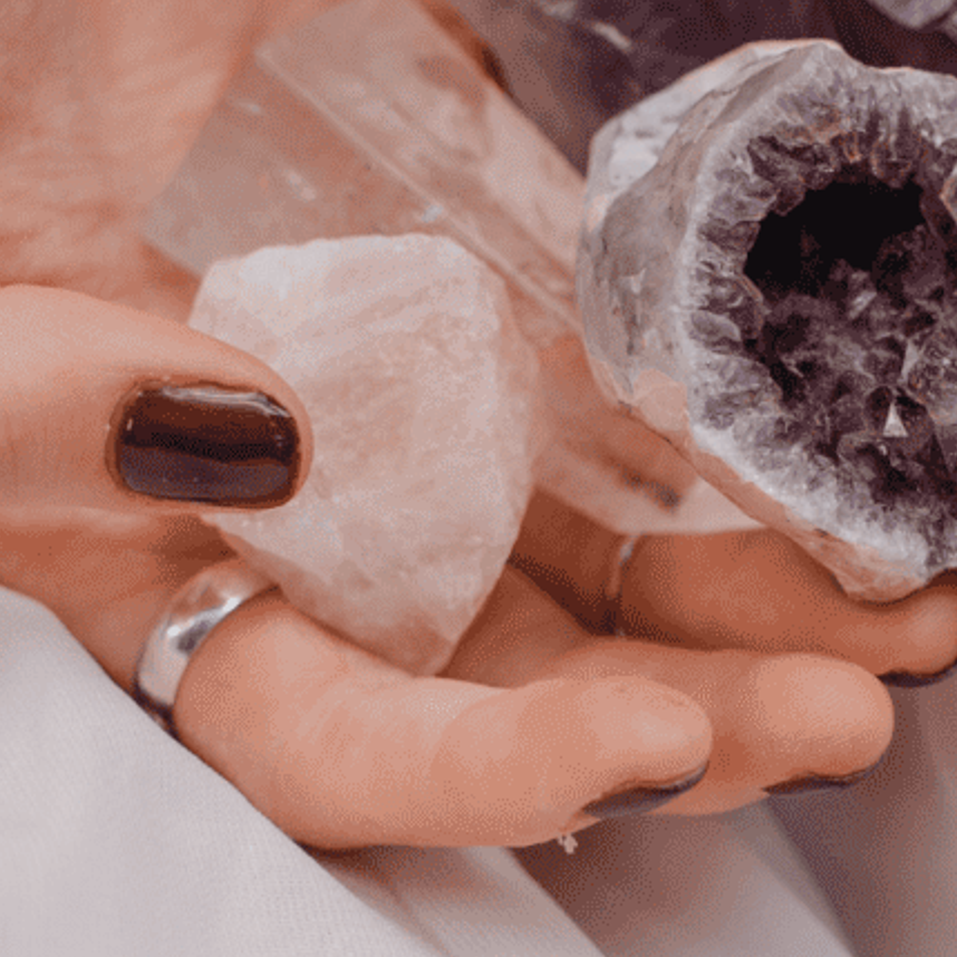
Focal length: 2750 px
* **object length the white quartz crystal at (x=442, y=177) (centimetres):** 6.6
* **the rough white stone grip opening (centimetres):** 3.0
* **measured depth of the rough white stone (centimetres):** 24.3
